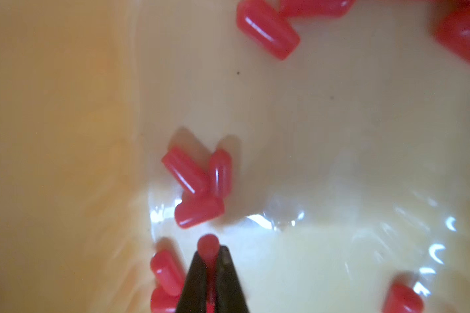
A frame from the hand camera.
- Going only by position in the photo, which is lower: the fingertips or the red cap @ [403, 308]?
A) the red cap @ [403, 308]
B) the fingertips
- A
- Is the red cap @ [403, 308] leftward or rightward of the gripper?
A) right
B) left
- A
